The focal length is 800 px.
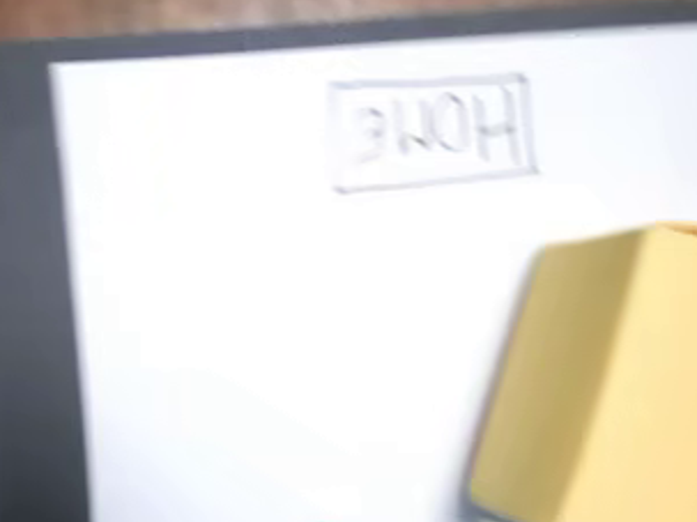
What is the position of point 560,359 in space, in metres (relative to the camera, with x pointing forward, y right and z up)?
(0.164, 0.039, -0.019)

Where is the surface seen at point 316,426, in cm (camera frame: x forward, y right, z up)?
(17.7, -0.6, -3.6)

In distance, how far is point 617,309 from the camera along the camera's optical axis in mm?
153

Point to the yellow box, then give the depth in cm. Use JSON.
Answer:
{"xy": [663, 403], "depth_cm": 15.1}

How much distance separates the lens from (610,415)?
148mm

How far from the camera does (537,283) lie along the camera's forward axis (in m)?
0.182

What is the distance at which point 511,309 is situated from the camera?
0.618ft

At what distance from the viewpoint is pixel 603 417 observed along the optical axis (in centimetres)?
14.8

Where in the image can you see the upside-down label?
(433, 134)

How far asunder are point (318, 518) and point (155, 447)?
4.0 cm

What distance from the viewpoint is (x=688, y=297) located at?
0.154 meters

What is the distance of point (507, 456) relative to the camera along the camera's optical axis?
6.53 inches

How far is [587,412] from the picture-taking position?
149 millimetres
